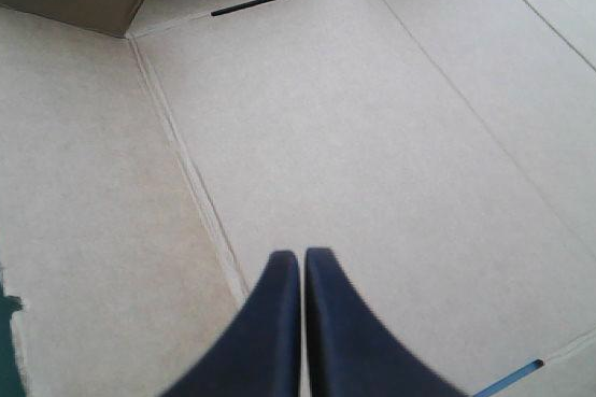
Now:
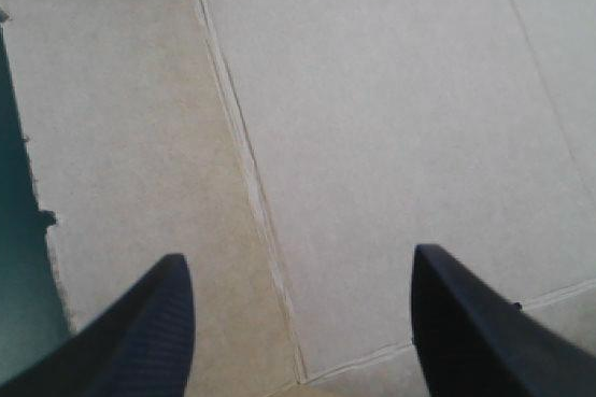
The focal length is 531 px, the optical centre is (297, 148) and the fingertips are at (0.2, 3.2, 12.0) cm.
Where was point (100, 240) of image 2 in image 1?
[69, 326]
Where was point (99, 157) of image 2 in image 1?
[69, 248]
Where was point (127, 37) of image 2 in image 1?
[99, 148]
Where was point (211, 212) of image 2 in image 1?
[190, 301]
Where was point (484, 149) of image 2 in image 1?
[459, 208]
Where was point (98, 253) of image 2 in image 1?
[66, 339]
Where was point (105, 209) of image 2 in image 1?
[76, 296]
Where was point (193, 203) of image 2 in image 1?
[170, 292]
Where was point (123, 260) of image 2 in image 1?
[94, 347]
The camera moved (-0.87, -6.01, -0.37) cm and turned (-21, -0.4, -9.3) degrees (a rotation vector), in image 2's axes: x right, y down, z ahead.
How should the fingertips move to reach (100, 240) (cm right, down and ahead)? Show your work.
In image 1: (69, 326)
Lens distortion: small
Without the rotation = (69, 326) rotated by (21, 0.4, 9.3) degrees = (73, 89)
Disparity in y = 89 - 240 = -151 px
Pixels from centre = 89 - 148 = -59 px
Depth = (focal length * move down - pixels from centre * move ahead) / disparity = (531 * (-6.01) - (-59) * (-0.37)) / (-151) = (-3191.31 - 21.83) / (-151) = -3213.14 / (-151) = 21.3 cm
Right of the camera = (x - centre x) * depth / focal length = (100 - 297) * 21.3 / 531 = -7.9 cm
Down from the camera = (y - centre y) * depth / focal length = (240 - 148) * 21.3 / 531 = 3.7 cm
Offset = (right, down, depth) - fingertips = (-7.9, 3.7, 21.3) - (0.2, 3.2, 12.0) = (-8.1, 0.5, 9.3) cm
Between the fingers? no
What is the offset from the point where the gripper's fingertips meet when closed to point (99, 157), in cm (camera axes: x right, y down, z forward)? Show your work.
In image 1: (69, 248)
Lens distortion: small
Without the rotation = (69, 248) rotated by (21, 0.4, 9.3) degrees = (74, 13)
Disparity in y = 13 - 157 = -144 px
Pixels from centre = 13 - 148 = -135 px
Depth = (focal length * move down - pixels from centre * move ahead) / disparity = (531 * (-6.01) - (-135) * (-0.37)) / (-144) = (-3191.31 - 49.95) / (-144) = -3241.26 / (-144) = 22.5 cm
Right of the camera = (x - centre x) * depth / focal length = (99 - 297) * 22.5 / 531 = -8.4 cm
Down from the camera = (y - centre y) * depth / focal length = (157 - 148) * 22.5 / 531 = 0.4 cm
Offset = (right, down, depth) - fingertips = (-8.4, 0.4, 22.5) - (0.2, 3.2, 12.0) = (-8.6, -2.8, 10.5) cm
Between the fingers? no
